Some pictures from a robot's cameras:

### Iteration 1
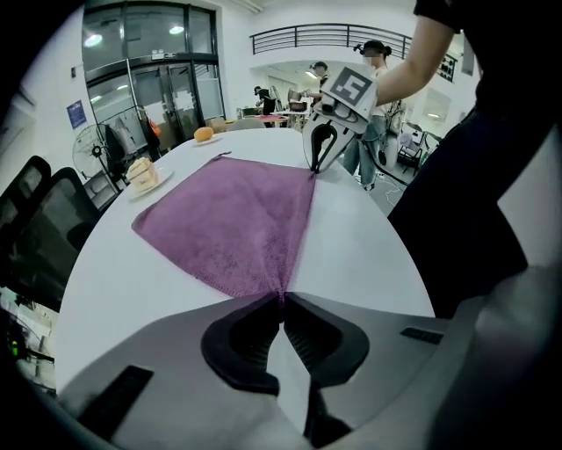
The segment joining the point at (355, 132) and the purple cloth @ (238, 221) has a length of 24.6 cm.
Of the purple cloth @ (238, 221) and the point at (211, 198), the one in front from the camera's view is the purple cloth @ (238, 221).
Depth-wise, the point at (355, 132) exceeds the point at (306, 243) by 3.0 cm.
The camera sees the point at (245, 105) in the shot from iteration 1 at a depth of 360.0 cm.

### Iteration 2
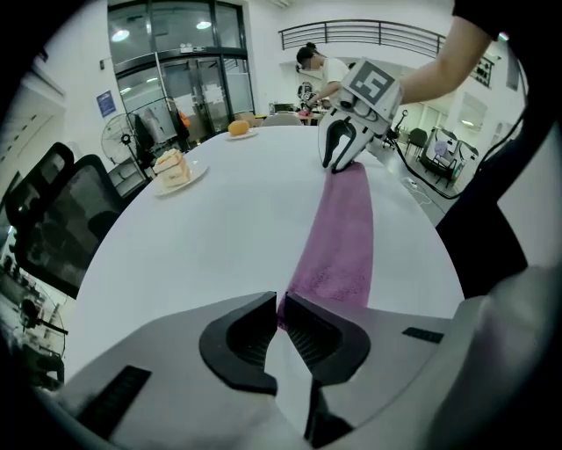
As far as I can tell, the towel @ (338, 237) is 14.9 cm from the camera.
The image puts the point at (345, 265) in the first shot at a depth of 13.7 cm.
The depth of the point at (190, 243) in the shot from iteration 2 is 15.5 cm.
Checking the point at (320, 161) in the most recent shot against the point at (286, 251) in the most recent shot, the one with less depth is the point at (286, 251) in the most recent shot.
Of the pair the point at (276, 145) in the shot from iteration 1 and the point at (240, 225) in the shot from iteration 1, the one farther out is the point at (276, 145) in the shot from iteration 1.
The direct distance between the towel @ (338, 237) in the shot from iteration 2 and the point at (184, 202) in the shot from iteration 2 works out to 26.1 cm.
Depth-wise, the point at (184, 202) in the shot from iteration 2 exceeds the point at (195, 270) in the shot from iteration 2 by 8.2 cm.
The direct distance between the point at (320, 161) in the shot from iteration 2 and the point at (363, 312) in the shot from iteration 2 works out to 30.8 cm.
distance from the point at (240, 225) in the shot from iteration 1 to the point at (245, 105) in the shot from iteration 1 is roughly 551.1 cm
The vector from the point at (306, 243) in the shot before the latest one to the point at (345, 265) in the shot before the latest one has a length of 5.2 cm.
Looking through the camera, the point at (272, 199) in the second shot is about 20.1 cm away.
